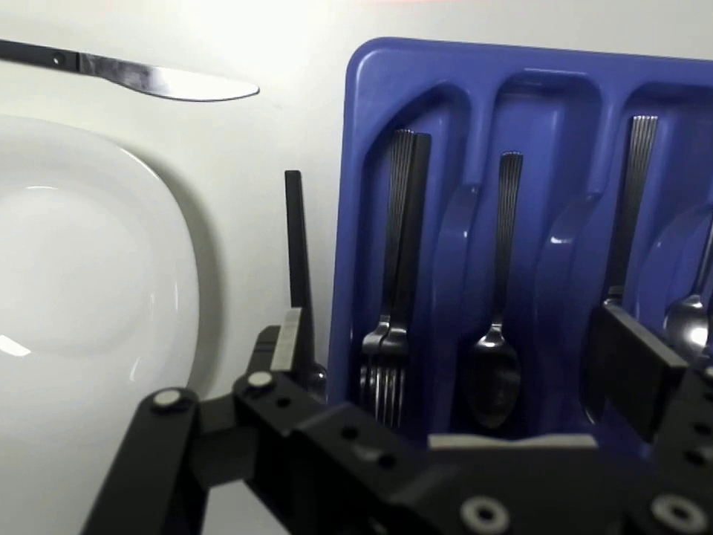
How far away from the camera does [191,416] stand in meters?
0.102

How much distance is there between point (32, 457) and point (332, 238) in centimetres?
28.7

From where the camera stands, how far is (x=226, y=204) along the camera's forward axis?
0.328 meters

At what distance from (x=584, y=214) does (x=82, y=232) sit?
0.318 m

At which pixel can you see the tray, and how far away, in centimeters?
(549, 62), 26.1 centimeters

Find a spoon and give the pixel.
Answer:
(494, 371)

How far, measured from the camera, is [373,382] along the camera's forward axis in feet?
1.113

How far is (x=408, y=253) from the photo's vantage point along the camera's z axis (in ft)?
1.089

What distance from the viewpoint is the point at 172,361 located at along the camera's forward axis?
338 millimetres

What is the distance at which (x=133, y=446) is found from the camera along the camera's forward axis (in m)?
0.092

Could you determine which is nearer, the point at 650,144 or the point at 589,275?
the point at 650,144

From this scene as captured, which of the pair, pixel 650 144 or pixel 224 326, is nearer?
pixel 650 144

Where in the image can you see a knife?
[125,73]

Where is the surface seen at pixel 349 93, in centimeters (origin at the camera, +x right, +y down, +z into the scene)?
(-0.4, -9.1, 26.6)

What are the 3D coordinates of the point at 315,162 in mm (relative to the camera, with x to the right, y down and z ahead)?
(-26, -66, 320)

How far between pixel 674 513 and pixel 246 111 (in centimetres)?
29.6

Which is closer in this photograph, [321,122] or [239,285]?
[321,122]

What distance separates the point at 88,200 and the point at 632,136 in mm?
338

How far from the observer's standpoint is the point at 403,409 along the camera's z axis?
34.7cm

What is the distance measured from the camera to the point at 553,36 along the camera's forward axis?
0.982 ft

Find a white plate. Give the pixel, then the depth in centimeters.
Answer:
[72, 274], 34.0 centimeters
